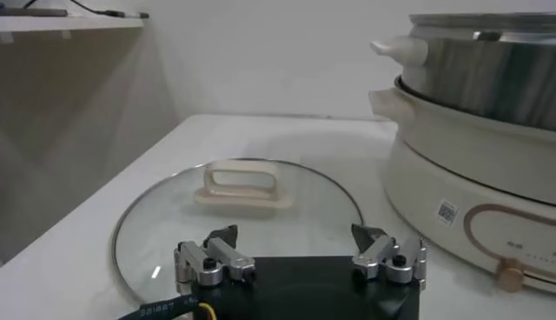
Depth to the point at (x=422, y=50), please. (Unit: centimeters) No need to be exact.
Estimated at 27 cm.
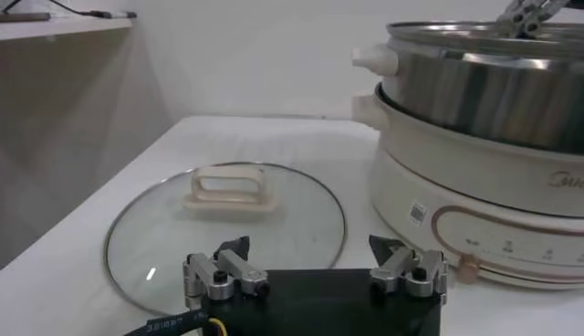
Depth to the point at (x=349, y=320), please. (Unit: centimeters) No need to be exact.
Estimated at 13 cm.
